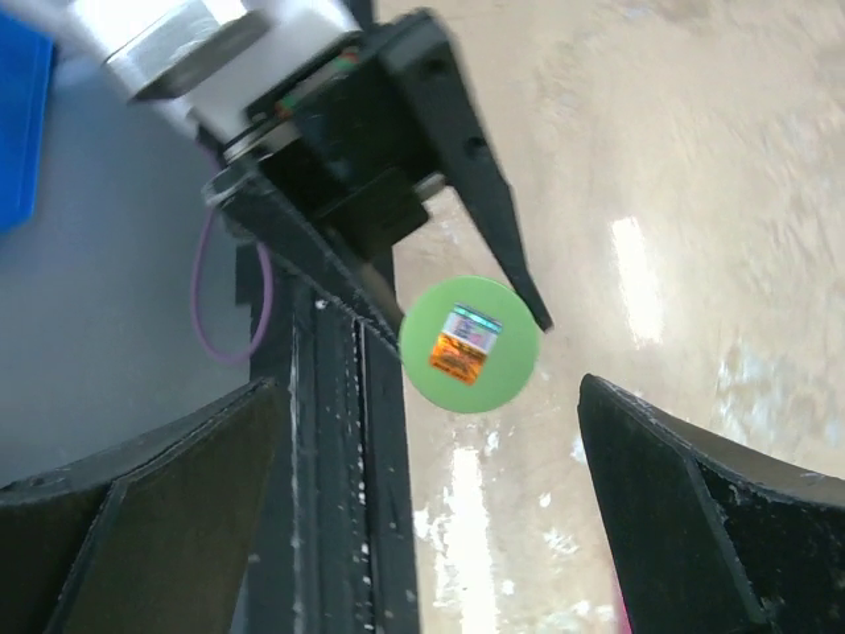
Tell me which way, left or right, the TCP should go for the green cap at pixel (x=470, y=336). right
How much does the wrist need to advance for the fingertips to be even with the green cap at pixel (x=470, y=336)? about 1.3in
